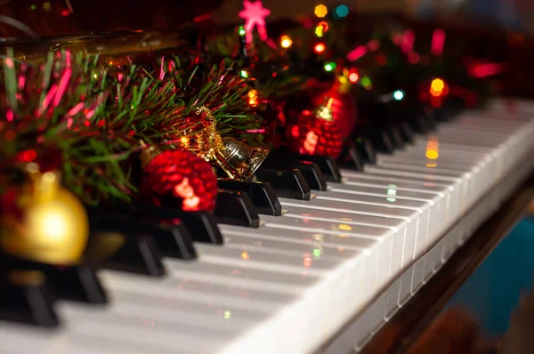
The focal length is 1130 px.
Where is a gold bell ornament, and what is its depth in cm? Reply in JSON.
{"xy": [227, 150], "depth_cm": 44.5}
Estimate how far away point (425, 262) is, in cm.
45.8
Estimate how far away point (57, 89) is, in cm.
37.1
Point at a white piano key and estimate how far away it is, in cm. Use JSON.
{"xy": [376, 211], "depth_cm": 44.6}
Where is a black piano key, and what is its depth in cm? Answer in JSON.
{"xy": [170, 215], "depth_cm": 38.2}
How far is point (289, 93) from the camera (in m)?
0.52
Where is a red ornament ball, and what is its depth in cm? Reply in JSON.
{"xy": [182, 180], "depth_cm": 39.1}
